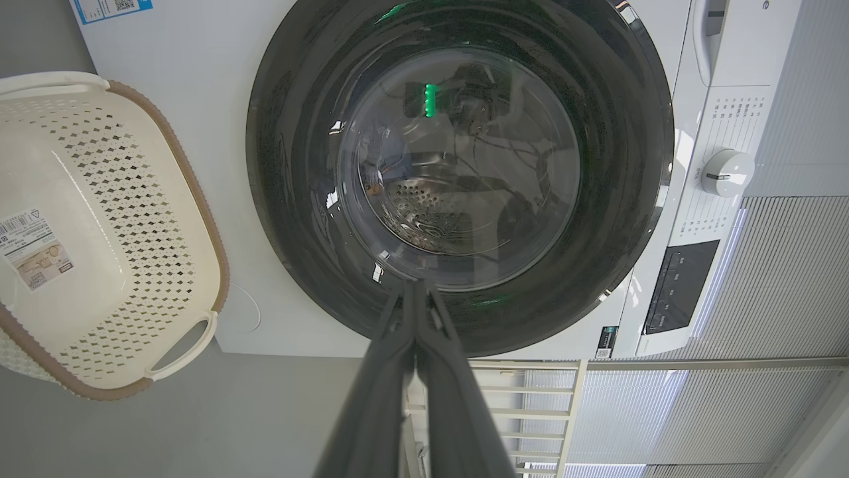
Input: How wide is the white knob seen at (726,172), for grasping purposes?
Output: Approximately 4.7 cm
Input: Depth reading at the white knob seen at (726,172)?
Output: Approximately 32.0 cm
